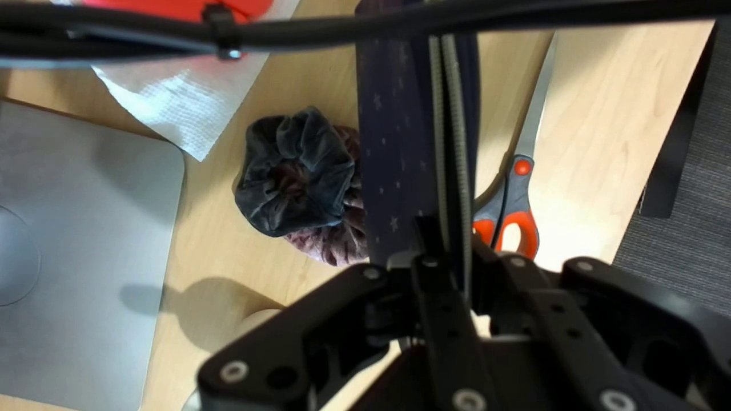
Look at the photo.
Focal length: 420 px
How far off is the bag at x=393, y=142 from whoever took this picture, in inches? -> 6.9 inches.
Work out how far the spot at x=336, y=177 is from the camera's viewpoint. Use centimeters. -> 30.2 centimeters.
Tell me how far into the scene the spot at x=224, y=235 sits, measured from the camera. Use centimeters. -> 34.4 centimeters.
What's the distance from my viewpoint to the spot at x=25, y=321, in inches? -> 13.5 inches.
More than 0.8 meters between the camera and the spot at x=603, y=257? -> No.
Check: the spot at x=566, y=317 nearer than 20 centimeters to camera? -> Yes.
